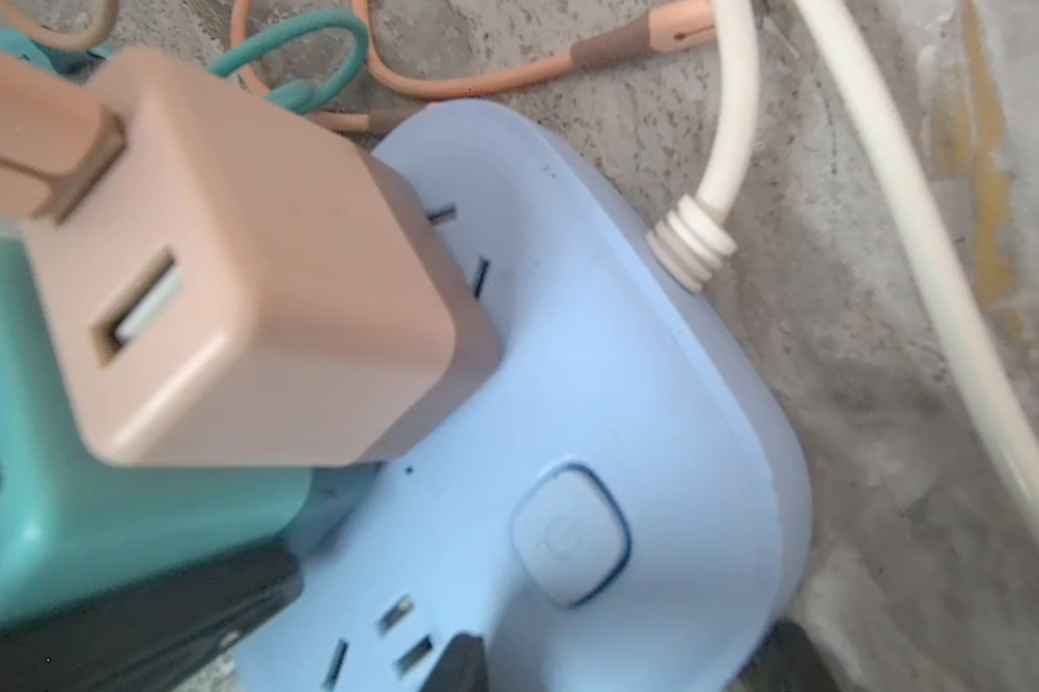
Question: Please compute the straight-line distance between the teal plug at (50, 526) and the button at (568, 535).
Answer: 58 millimeters

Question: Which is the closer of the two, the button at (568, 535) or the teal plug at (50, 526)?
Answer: The teal plug

